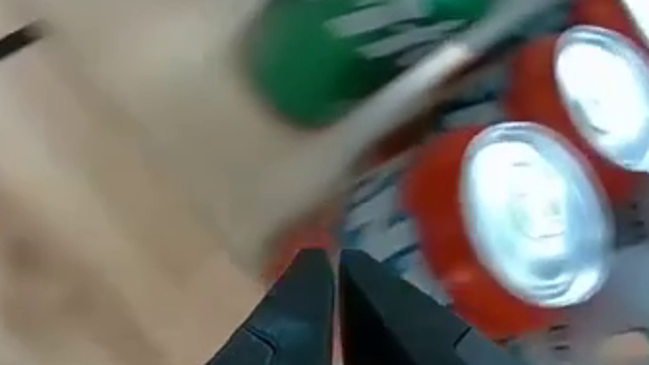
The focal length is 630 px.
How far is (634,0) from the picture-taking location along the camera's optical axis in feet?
0.819

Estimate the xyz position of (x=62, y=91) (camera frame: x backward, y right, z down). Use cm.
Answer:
(-39.5, -16.9, -5.9)

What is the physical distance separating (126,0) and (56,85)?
148mm

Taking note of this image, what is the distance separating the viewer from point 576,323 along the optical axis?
0.648ft

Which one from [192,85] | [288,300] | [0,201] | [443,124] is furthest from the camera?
[0,201]

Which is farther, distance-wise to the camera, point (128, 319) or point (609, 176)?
point (128, 319)

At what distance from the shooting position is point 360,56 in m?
0.238

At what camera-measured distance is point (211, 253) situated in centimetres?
41.5

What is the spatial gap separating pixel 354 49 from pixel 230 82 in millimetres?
76

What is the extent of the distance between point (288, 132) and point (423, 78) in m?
0.099

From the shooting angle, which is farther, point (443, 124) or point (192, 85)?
point (192, 85)

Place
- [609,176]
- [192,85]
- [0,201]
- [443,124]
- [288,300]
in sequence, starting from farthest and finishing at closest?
[0,201], [192,85], [443,124], [609,176], [288,300]

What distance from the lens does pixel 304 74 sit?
260 mm

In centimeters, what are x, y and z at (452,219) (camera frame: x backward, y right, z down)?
(-17.2, 3.4, 1.0)

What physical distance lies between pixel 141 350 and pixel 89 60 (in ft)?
0.627

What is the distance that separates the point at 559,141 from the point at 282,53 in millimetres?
116

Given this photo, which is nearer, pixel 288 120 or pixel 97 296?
pixel 288 120

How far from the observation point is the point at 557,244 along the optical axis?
0.182 meters

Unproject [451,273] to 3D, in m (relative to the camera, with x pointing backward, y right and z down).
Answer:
(-0.171, 0.034, 0.024)

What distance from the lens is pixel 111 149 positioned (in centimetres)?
40.1

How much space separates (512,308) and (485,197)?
3.0 centimetres

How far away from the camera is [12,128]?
1.220ft

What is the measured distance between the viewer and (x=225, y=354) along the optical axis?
0.068m
